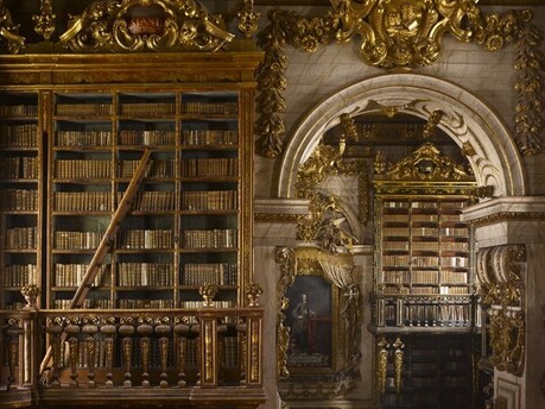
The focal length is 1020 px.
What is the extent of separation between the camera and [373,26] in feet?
31.5

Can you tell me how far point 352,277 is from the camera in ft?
46.9

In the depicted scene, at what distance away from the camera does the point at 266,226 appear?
9.57m

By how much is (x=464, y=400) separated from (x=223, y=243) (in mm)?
6436

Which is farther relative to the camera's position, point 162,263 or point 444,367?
point 444,367

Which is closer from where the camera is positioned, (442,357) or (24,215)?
(24,215)

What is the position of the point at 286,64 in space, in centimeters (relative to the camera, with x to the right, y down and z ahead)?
(13, -132, 967)

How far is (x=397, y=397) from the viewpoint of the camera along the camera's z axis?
562 inches

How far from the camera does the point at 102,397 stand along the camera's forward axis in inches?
337

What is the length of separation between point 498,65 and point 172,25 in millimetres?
3135

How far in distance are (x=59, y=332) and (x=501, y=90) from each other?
4.68 m

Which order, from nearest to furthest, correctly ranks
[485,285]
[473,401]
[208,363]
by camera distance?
[208,363], [485,285], [473,401]

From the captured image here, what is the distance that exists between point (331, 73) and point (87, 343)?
3.38 metres

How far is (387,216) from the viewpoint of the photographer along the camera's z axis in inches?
564

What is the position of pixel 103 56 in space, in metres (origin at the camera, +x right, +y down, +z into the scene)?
(-1.50, -1.31, 9.12)

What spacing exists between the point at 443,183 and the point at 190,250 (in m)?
6.04

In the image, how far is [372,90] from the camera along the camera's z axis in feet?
32.0

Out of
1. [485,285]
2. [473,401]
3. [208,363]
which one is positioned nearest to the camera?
[208,363]

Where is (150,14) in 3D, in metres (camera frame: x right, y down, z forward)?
(-1.09, -1.69, 9.18)

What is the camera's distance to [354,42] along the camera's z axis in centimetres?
974

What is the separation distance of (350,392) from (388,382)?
554mm

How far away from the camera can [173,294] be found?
9220 mm
